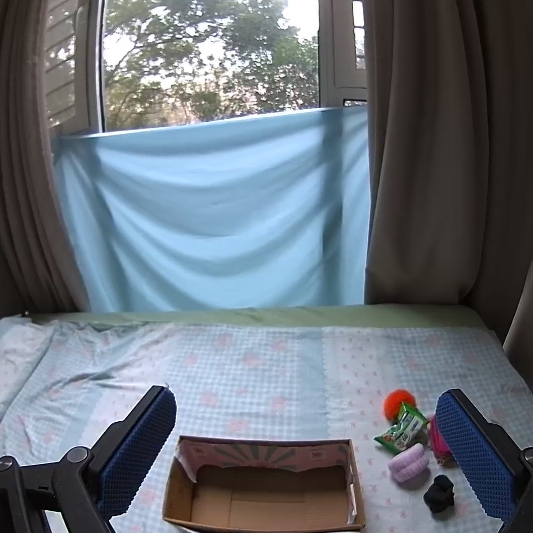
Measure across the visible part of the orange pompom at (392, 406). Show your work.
Physical span ≈ 7.6 cm
Opposite edges: (382, 414), (411, 393)
Apparent span = √((411 − 382)² + (414 − 393)²) = 36 px
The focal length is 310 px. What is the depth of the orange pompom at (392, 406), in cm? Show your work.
Depth = focal length × physical span / apparent span = 310 × 7.6 / 36 = 65.4 cm
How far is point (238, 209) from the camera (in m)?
1.05
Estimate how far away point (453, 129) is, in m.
0.67
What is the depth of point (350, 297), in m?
1.23
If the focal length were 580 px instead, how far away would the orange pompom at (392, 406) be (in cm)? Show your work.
Depth = focal length × physical span / apparent span = 580 × 7.6 / 36 = 122.4 cm
